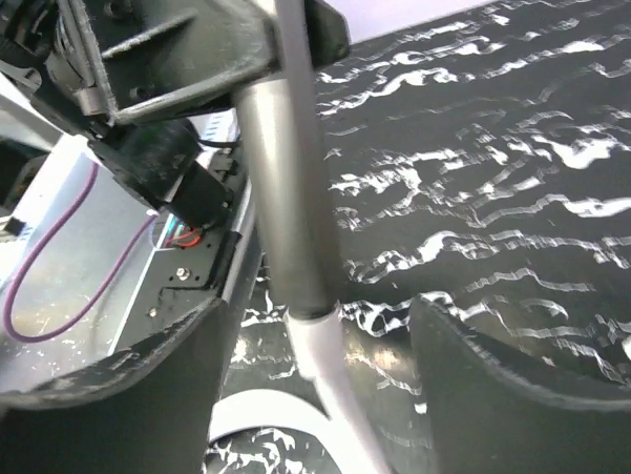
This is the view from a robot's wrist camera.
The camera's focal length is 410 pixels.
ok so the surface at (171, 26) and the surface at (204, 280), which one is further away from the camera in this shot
surface at (204, 280)

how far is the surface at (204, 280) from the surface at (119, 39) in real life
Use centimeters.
30.8

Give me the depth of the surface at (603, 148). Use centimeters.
31.8

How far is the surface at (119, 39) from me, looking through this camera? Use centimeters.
15.2

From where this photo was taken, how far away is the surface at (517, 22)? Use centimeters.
43.1

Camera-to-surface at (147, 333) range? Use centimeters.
43.8

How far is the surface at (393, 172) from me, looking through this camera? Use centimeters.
40.4

